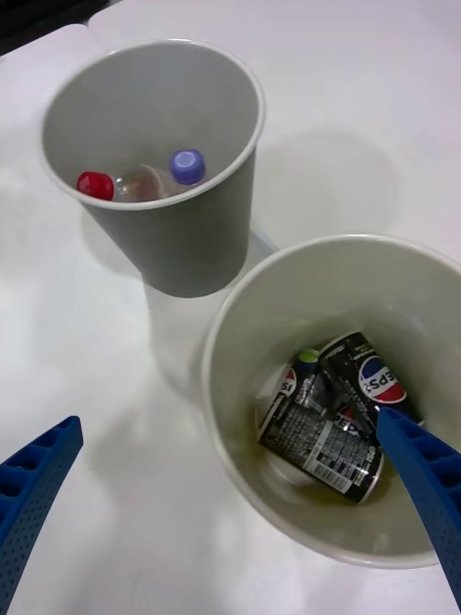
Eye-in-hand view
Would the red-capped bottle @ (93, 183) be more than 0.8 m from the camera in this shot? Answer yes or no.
no

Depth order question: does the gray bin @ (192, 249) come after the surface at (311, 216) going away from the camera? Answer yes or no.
no

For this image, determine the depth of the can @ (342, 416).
0.393 m

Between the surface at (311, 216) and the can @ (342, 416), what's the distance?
0.293 m

